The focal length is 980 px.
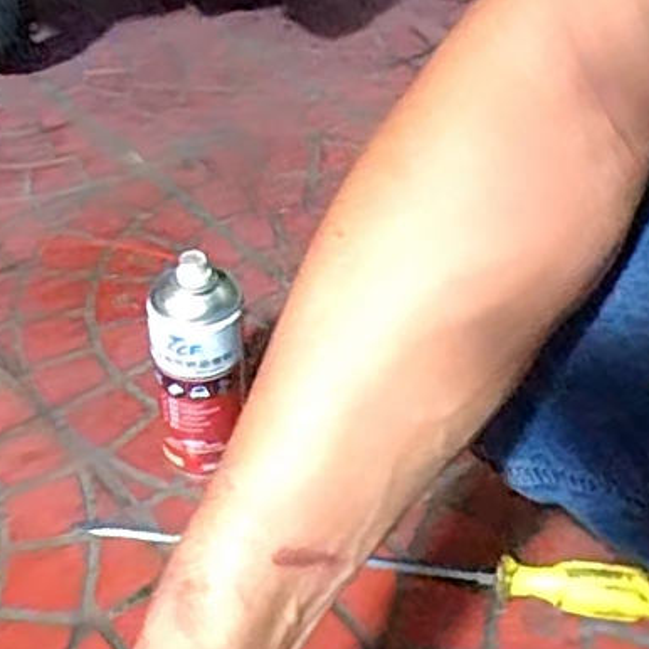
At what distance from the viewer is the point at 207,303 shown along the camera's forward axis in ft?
2.104

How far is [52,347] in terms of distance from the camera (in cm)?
83.4

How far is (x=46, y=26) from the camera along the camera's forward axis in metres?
1.299

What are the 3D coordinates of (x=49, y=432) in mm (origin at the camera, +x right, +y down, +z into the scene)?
(-217, 86, 766)

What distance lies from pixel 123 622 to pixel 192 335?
0.643 feet

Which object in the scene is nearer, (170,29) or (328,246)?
(328,246)

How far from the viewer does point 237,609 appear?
298 millimetres

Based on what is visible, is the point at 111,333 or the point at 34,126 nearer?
the point at 111,333

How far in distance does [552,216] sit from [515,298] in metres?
0.029

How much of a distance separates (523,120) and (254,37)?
1.058 m

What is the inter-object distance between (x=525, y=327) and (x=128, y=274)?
63.3 centimetres

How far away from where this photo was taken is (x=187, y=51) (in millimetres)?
1235

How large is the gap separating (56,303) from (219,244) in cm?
16.8

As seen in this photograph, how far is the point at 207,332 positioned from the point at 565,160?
36.7 cm

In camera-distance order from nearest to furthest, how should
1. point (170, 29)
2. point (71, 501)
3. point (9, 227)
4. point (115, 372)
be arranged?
1. point (71, 501)
2. point (115, 372)
3. point (9, 227)
4. point (170, 29)

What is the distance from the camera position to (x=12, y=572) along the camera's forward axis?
673 millimetres

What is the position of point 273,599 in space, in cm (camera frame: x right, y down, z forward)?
(-1.6, 8.6, 30.6)

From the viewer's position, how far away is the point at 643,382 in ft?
1.286

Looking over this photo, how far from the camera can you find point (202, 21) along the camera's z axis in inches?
50.35

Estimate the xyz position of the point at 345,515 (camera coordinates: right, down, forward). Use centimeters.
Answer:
(0.7, 6.2, 31.8)

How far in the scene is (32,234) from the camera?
0.947m

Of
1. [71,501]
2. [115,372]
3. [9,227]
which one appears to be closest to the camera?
[71,501]

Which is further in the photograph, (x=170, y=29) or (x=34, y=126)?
(x=170, y=29)
